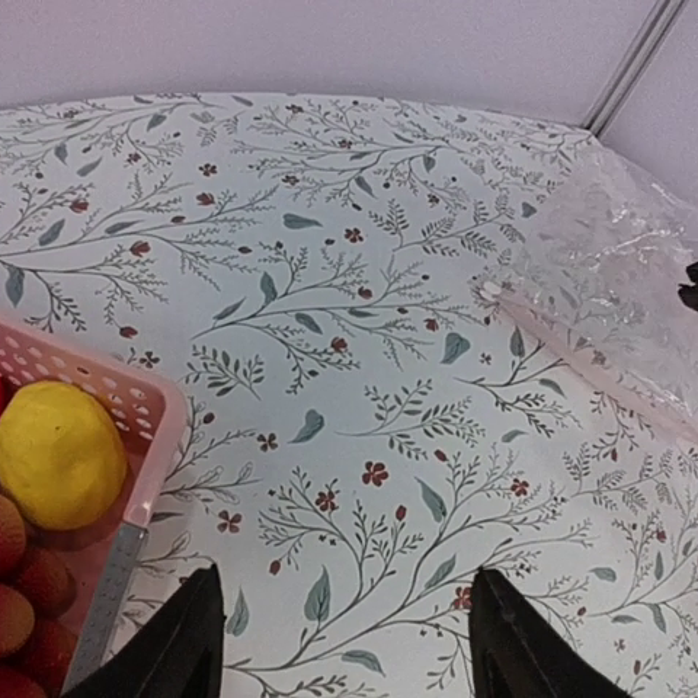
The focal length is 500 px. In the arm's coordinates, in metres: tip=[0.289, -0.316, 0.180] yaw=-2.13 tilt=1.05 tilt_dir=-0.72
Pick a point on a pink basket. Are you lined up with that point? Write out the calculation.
Pink basket: pixel (144, 403)
Going straight down, the gripper lands at: (260, 615)
Offset right in the picture ~ -0.067 m
Offset up in the picture ~ 0.089 m
Picture right, in the arm's axes = (cos(yaw), sin(yaw)) = (cos(-2.13), sin(-2.13)) = (-0.531, -0.848)
Picture up, in the arm's axes = (-sin(yaw), cos(yaw)) = (0.848, -0.531)
Move = offset right * picture right + offset up * picture up = -0.067 * (-0.531, -0.848) + 0.089 * (0.848, -0.531) = (0.111, 0.010) m
Goal = tip + move = (0.289, -0.316) + (0.111, 0.010) = (0.400, -0.306) m
Length of the move = sqrt(0.111**2 + 0.010**2) = 0.111 m
Lined up (within 0.02 m)? 0.111 >= 0.02, so no
